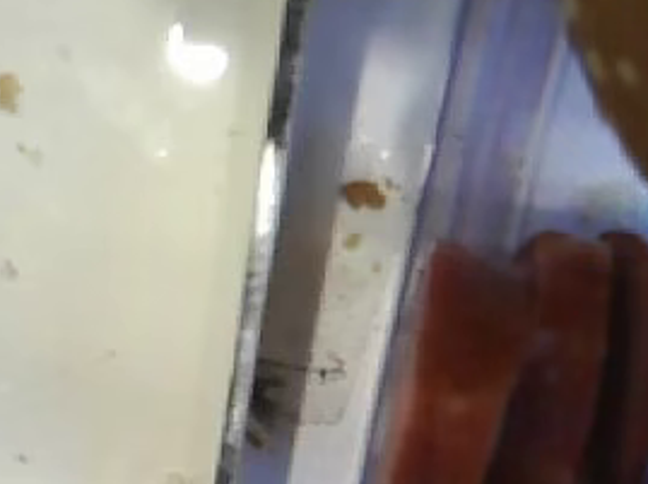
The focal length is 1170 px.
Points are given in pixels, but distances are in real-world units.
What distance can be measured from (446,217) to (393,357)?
23 millimetres

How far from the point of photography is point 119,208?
17.9 cm

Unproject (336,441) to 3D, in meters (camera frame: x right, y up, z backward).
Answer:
(0.002, -0.033, -0.195)

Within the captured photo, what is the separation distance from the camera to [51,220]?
18.1 centimetres

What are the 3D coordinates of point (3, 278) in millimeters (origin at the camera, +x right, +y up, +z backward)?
(-50, -6, -187)

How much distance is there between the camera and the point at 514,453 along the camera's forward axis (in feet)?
0.397

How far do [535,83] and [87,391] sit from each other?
0.088 meters

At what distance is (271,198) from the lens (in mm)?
150

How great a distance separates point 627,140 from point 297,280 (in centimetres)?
8.8

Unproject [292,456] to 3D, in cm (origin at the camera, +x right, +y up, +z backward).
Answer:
(-0.5, -3.6, -19.7)

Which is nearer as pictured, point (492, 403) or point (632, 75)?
point (632, 75)

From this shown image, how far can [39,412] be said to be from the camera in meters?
0.197

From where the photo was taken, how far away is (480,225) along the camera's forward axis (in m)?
0.173

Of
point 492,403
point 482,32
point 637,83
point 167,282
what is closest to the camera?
point 637,83

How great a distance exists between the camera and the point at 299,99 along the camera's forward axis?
170mm

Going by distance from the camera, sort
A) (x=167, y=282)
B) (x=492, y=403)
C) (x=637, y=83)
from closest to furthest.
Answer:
(x=637, y=83), (x=492, y=403), (x=167, y=282)

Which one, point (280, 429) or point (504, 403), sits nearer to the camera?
point (504, 403)

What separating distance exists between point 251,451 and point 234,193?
4.8 centimetres

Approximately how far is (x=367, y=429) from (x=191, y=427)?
0.095 feet

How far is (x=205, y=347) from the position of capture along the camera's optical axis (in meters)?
0.187

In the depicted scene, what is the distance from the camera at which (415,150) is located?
170mm

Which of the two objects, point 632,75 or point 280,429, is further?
point 280,429

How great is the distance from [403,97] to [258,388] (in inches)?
2.19
